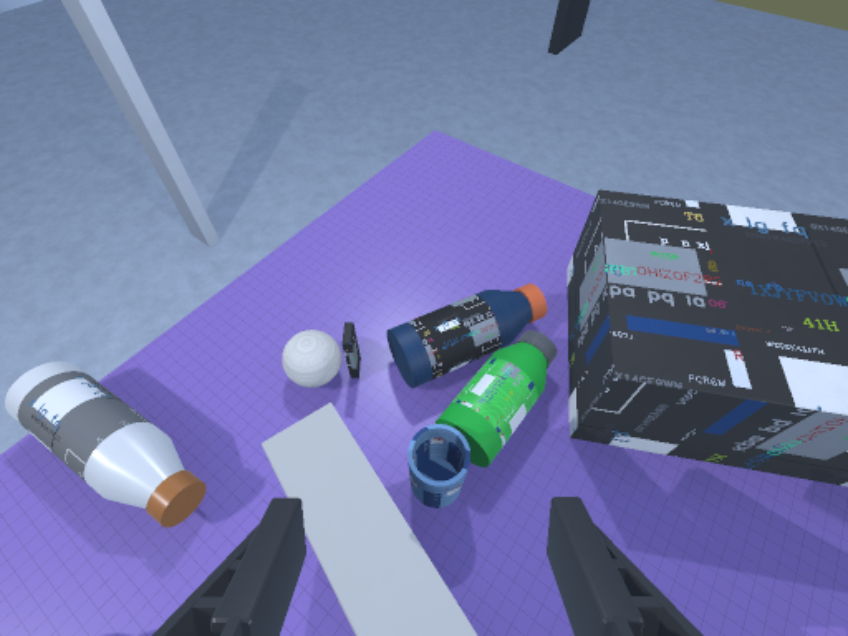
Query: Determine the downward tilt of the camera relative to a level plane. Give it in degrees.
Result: 54°
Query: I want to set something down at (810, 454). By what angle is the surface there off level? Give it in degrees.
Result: 90°
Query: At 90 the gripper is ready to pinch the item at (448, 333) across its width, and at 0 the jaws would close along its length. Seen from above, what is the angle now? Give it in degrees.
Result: 27°
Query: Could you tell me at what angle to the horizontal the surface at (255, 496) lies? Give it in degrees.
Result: 0°
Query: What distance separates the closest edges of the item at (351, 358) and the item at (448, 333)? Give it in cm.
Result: 2.3cm
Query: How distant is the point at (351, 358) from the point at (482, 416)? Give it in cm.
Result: 10.3cm
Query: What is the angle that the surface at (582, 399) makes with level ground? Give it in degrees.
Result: 90°
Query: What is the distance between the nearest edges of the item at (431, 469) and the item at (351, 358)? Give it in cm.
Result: 7.9cm
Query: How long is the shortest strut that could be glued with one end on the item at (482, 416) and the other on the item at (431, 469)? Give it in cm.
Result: 0.6cm
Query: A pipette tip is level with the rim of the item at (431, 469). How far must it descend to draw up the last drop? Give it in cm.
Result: 5.2cm
